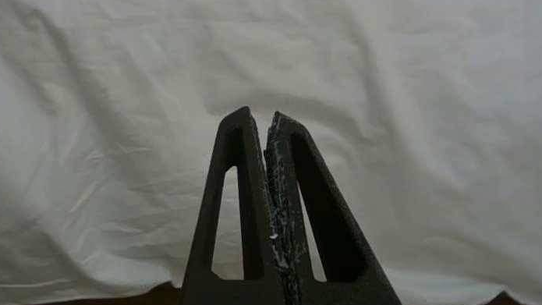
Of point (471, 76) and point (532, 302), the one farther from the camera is point (532, 302).
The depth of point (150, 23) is 51.2 cm.
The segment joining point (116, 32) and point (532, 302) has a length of 59.8 cm.
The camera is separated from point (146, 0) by 51.3 cm.
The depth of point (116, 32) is 51.0 cm.
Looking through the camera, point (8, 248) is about 56.4 cm away.
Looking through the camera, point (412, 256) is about 59.3 cm away.
